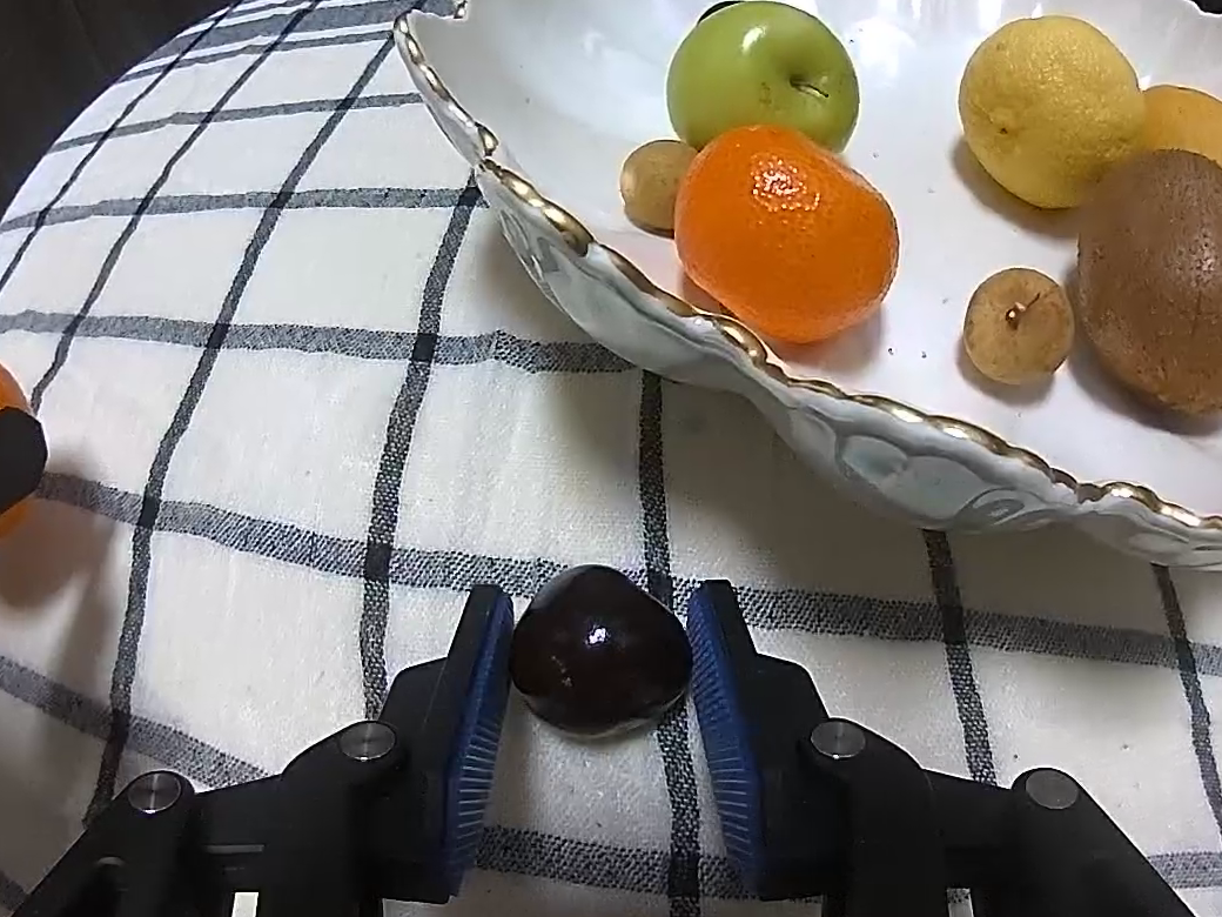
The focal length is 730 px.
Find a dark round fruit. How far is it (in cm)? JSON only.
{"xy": [597, 658], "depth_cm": 11.0}
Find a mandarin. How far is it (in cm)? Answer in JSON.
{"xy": [779, 228], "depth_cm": 12.9}
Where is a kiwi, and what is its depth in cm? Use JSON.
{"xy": [1177, 276], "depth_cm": 11.4}
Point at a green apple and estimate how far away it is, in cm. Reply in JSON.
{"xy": [753, 64], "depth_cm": 15.1}
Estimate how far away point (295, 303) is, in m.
0.184
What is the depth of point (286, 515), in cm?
15.0
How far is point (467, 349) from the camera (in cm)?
17.2
